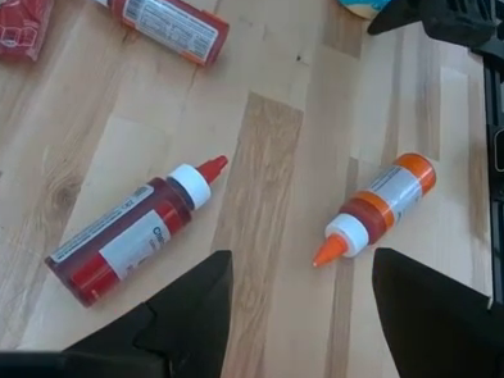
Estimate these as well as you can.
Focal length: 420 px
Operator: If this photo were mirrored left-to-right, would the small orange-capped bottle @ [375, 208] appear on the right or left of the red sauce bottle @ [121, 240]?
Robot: left
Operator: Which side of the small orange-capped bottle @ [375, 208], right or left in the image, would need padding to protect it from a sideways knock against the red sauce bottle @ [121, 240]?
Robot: left
